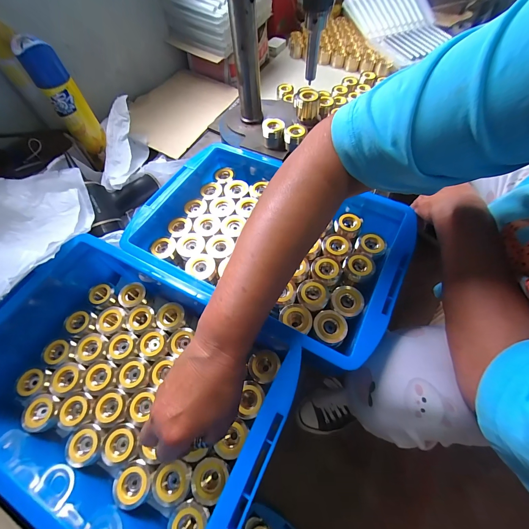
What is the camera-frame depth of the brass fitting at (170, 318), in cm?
37.9
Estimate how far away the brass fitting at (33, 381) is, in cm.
34.5
